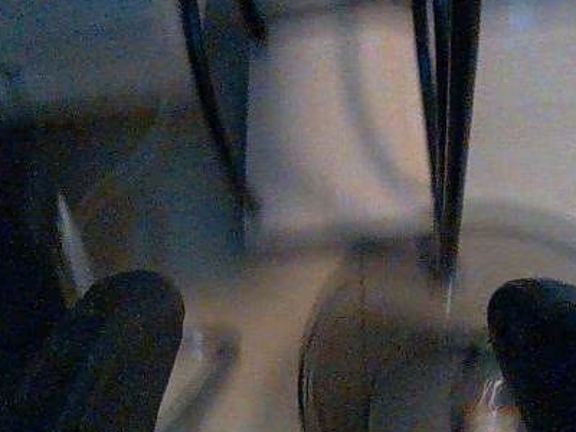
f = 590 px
Is the spot at pixel column 101, row 383 farther from the camera than the spot at pixel column 251, row 195?
a. No b. Yes
a. No
Is the spot at pixel column 441, row 370 farther from the camera than the spot at pixel column 239, row 7?
a. No b. Yes
a. No
Is the spot at pixel column 467, row 372 farther from the camera than the spot at pixel column 6, row 202?
a. Yes b. No
a. Yes
